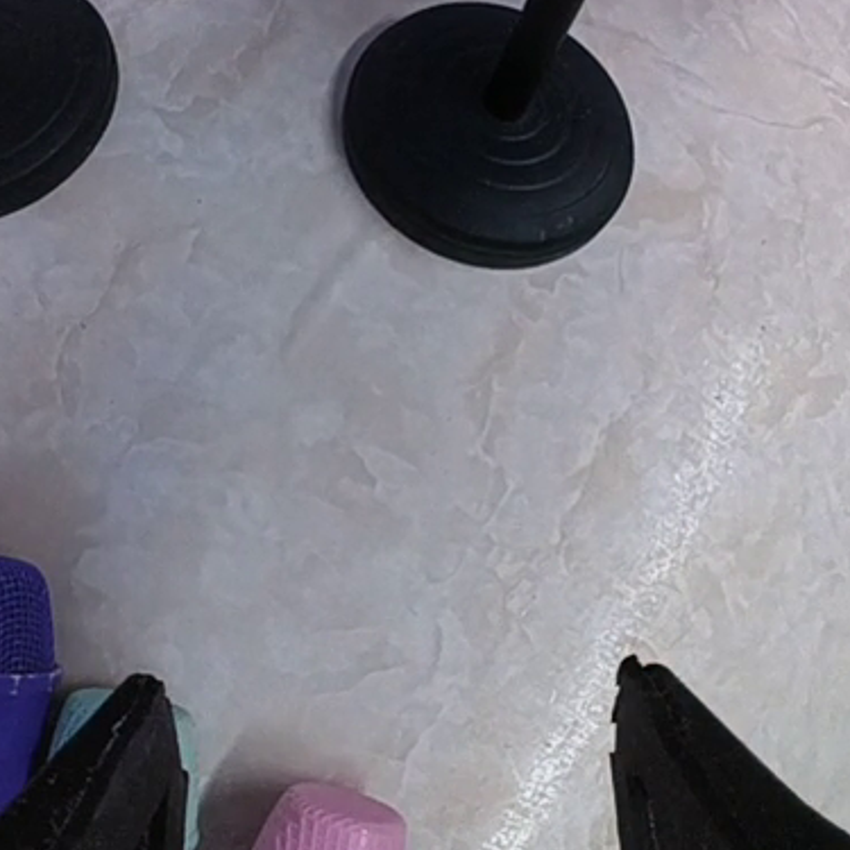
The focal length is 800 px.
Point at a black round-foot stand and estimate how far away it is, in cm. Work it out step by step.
Position in the image: (483, 189)
Opposite edges: (353, 71), (619, 204)
Size in the image = √((619 - 353)² + (204 - 71)²) = 297 px
Real size ≈ 11.1 cm
Distance = focal length × real size / size in the image = 800 × 11.1 / 297 = 29.9 cm
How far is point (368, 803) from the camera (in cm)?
19.8
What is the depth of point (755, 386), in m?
0.287
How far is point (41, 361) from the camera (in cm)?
24.6
